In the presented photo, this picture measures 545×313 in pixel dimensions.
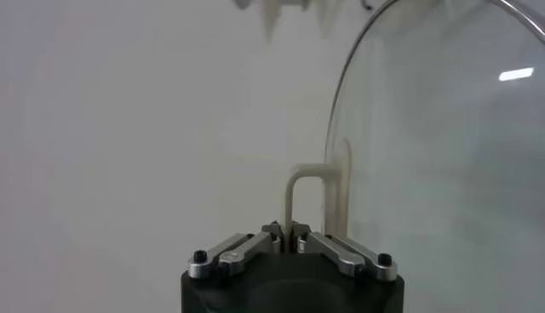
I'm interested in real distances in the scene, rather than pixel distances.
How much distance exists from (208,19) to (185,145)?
0.23m

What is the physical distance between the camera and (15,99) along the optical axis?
508mm

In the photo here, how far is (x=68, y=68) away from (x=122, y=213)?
11.24 inches

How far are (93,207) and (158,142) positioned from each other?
0.17 meters

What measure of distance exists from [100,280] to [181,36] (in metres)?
0.47

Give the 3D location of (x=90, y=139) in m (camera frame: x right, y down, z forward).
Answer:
(-0.334, -0.034, 0.506)

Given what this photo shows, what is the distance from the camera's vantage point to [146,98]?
0.51 m

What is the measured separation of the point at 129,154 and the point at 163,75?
15.6 centimetres

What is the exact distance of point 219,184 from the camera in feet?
1.65

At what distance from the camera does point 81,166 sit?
0.51m

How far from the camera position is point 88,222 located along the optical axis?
0.50 m

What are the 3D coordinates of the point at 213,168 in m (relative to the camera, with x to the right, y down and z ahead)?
(-0.109, 0.020, 0.503)

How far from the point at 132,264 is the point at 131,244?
0.04m

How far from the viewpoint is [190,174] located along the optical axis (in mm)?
504

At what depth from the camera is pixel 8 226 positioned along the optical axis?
501mm

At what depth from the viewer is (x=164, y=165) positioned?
0.50 meters

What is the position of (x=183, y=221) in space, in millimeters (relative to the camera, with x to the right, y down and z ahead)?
(-163, 115, 503)

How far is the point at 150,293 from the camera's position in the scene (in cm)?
50.2
